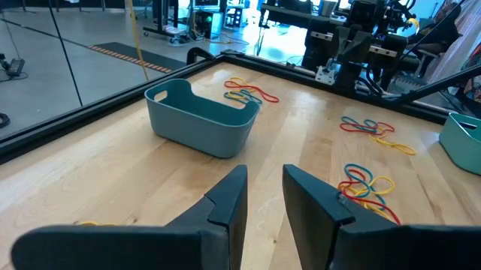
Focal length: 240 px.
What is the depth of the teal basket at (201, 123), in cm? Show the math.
True size ≈ 13.9 cm
Edges: (147, 101), (248, 133)
Size in pixels = √((248 - 147)² + (133 - 101)²) = 106 px
Depth = focal length · true size / size in pixels = 240 · 13.9 / 106 = 31.5 cm
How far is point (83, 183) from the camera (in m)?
0.261
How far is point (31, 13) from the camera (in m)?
4.007
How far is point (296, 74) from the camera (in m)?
0.712
